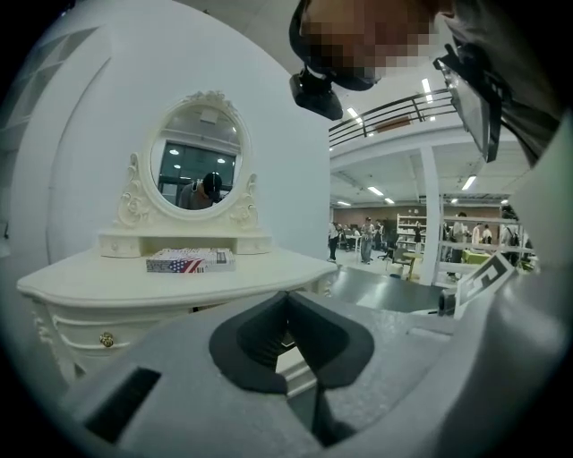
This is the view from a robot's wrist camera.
**Question:** distance from camera to the tabletop at pixel [178, 277]? (Unit: cm)
**Answer:** 27.4 cm.

**Question:** depth from camera for the surface at [383, 209]
(Unit: cm)
**Answer:** 482.9 cm.

**Question:** what is distance between the surface at [298, 275] and the surface at [304, 116]
(Unit: cm)
**Answer:** 124.3 cm.

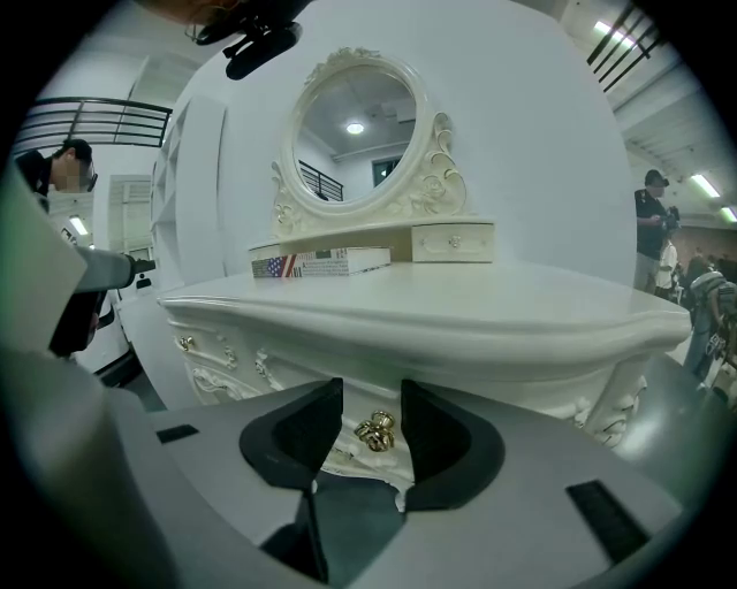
**Question:** distance from camera to the surface at [371, 281]? (Unit: cm)
**Answer:** 15.0 cm.

**Question:** depth from camera for the surface at [437, 185]
(Unit: cm)
**Answer:** 39.3 cm.

**Question:** what is distance between the surface at [371, 281] and the surface at [437, 185]
(Unit: cm)
**Answer:** 40.4 cm.

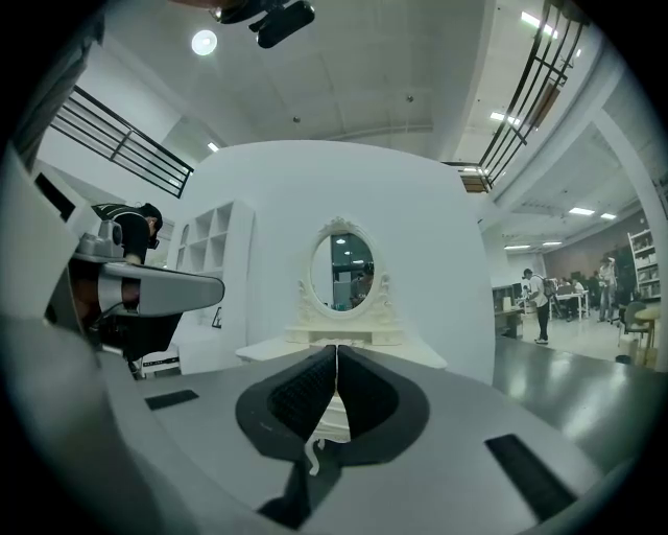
**Question:** distance from camera to the table at pixel [344, 340]? (Unit: cm)
**Answer:** 84.4 cm.

**Question:** depth from camera for the surface at [346, 176]
(Unit: cm)
**Answer:** 124.5 cm.

**Question:** what is distance between the surface at [394, 325] and the table at pixel [344, 340]
(Unit: cm)
**Answer:** 31.6 cm.

